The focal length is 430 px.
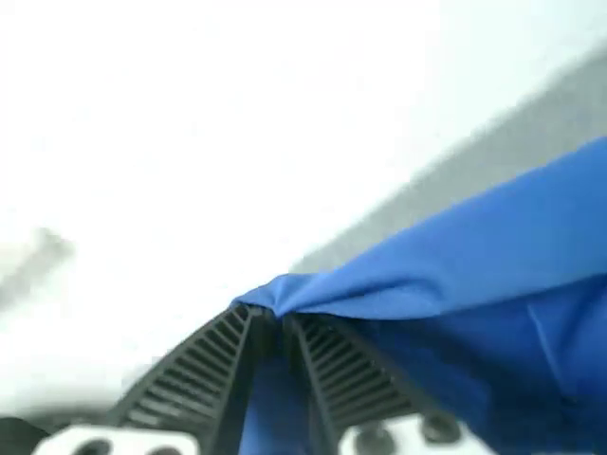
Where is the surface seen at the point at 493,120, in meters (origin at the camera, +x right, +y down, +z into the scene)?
(0.258, -0.145, 0.578)

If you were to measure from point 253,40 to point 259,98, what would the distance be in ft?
0.207

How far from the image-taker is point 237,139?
0.529 meters

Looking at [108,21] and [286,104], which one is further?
[286,104]

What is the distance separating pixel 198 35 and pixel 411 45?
25.3cm

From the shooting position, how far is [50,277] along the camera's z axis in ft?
1.714

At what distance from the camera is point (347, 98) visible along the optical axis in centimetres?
53.5

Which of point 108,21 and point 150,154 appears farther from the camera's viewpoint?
point 150,154

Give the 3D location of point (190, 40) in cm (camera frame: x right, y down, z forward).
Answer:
(-12.3, -20.8, 47.3)

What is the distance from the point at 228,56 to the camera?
1.604 feet

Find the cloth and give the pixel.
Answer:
(455, 283)

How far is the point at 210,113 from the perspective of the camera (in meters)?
0.509

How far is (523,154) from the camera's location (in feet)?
1.758

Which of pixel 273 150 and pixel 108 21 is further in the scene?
pixel 273 150

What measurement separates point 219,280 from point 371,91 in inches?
12.51

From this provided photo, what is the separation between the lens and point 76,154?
0.488m

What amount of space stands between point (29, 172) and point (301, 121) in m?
0.315

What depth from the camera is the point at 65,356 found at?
1.818 ft
